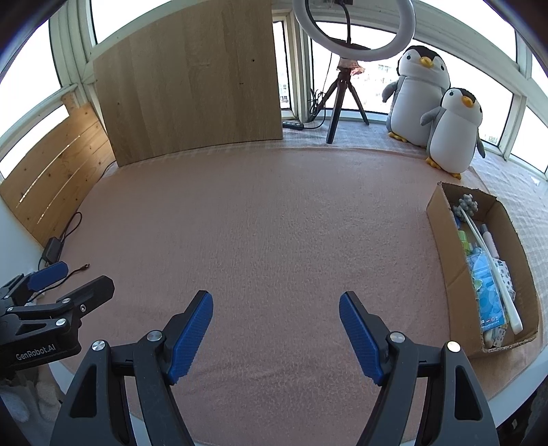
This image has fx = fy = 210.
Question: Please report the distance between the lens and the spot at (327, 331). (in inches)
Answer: 8.4 inches

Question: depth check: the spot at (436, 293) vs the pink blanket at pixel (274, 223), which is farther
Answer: the pink blanket at pixel (274, 223)

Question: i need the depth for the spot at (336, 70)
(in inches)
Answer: 15.2 inches

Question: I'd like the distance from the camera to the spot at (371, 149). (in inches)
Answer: 16.6 inches

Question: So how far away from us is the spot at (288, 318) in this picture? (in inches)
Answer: 9.0 inches

